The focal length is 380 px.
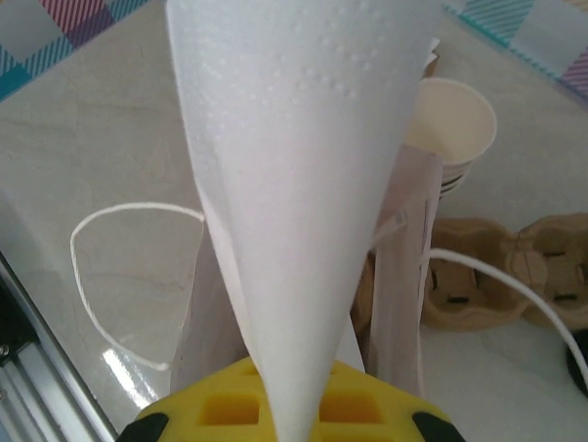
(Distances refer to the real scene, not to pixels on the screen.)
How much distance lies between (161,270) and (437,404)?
1.150 feet

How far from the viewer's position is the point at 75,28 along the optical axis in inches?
25.27

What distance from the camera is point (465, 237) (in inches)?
15.29

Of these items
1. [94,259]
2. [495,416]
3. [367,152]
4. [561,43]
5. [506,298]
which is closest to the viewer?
[367,152]

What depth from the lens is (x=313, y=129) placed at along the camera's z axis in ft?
0.175

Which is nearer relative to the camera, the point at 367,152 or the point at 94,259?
the point at 367,152

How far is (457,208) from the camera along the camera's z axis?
0.485 metres

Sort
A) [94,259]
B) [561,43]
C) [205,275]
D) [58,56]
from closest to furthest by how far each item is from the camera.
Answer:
[205,275], [94,259], [561,43], [58,56]

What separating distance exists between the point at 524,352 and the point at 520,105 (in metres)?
0.327

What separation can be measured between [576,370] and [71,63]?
0.783 metres

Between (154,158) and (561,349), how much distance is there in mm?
546

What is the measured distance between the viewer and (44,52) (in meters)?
0.631

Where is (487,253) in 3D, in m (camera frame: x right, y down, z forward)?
(0.199, 0.034, 0.397)

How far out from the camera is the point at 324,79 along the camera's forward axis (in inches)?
2.07

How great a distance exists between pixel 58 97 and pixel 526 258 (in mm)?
657

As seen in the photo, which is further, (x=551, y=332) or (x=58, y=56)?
(x=58, y=56)

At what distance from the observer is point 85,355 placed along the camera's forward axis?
17.30 inches

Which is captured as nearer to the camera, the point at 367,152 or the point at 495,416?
the point at 367,152

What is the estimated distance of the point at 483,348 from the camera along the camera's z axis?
1.399 feet

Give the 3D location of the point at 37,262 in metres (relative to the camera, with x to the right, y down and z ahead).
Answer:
(-0.331, 0.054, 0.482)

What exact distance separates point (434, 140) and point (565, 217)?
15.8cm

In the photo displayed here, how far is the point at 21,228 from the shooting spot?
50.0 centimetres

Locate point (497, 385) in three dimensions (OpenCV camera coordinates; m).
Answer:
(0.219, 0.177, 0.413)
